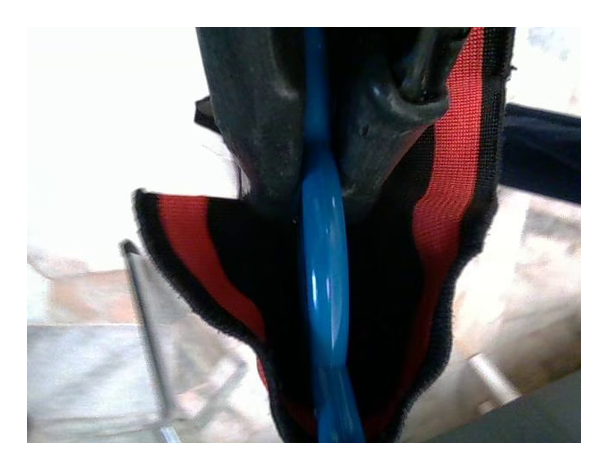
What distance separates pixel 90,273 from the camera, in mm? ~733 mm.
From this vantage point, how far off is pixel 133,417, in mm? ~894 mm.
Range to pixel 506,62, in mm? ~80 mm.
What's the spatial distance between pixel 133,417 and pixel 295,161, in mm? ~1059 mm.
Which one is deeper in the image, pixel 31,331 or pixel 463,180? Pixel 31,331.
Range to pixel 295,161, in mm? ~65 mm.
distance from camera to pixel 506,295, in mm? ~998 mm.
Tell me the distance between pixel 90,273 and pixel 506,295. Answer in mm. ~1085 mm.
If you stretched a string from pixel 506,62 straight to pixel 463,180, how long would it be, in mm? ~29 mm.
